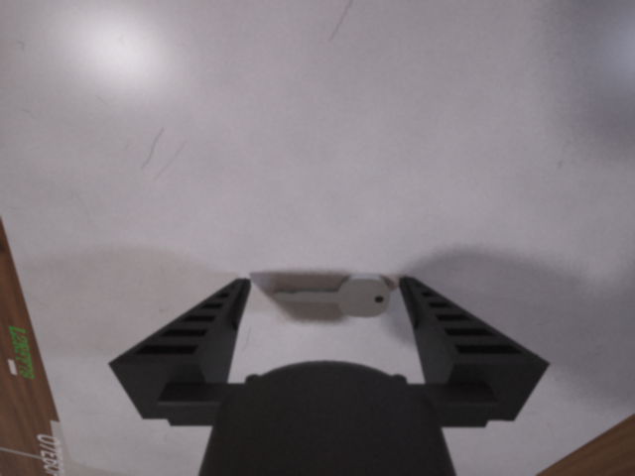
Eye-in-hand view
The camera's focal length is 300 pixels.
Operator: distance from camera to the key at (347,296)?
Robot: Looks like 127 millimeters.
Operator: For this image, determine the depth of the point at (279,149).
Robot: The camera is 101 millimeters from the point at (279,149).
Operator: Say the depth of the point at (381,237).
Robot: 116 millimeters.
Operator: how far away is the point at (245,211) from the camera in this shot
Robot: It's roughly 114 millimeters from the lens.
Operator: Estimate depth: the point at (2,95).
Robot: The point at (2,95) sits about 98 millimeters away.
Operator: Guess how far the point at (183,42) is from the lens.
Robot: Roughly 87 millimeters.
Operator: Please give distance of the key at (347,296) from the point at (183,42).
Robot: About 105 millimeters, straight-line.
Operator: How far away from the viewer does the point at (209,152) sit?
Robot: It's about 103 millimeters away.
